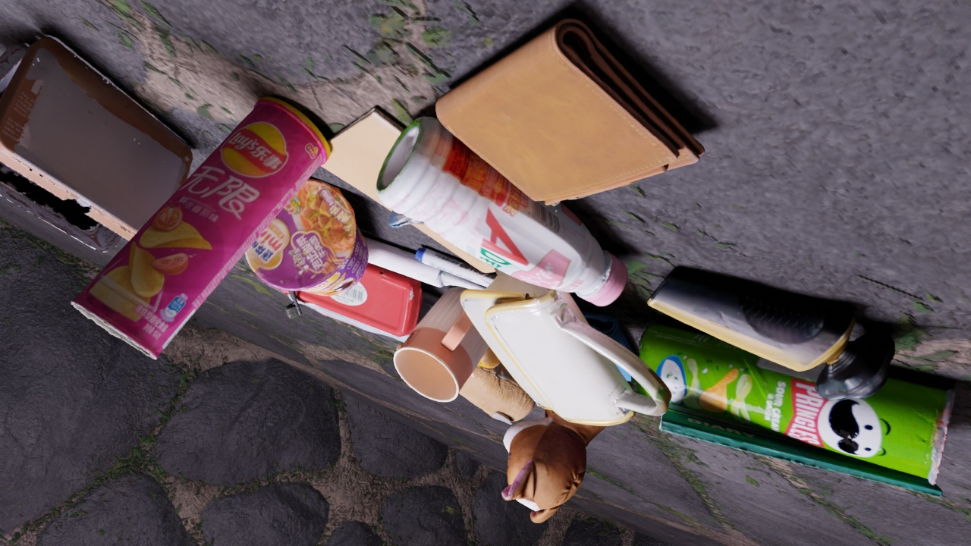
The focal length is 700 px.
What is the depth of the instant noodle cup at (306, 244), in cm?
70.7
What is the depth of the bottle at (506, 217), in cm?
50.1
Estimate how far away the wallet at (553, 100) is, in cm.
39.6
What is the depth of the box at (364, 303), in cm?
86.9
